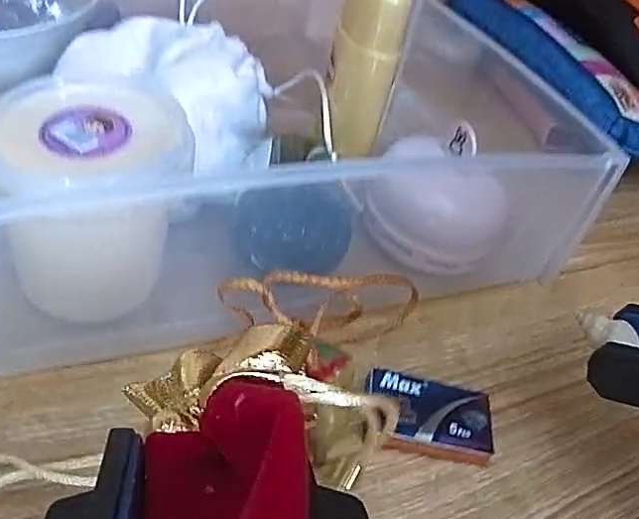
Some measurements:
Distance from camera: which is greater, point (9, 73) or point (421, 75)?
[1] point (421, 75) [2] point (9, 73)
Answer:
1
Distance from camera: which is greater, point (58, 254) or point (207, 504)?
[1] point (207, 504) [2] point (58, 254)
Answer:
2
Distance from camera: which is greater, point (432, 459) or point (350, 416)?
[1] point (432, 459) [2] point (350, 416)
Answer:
1
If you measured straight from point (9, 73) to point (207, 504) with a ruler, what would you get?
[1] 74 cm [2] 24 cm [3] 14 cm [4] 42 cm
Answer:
2
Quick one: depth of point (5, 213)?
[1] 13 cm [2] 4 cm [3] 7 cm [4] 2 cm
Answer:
1
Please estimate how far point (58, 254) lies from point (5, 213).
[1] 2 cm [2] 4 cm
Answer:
1
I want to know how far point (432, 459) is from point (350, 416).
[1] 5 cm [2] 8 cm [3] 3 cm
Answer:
2
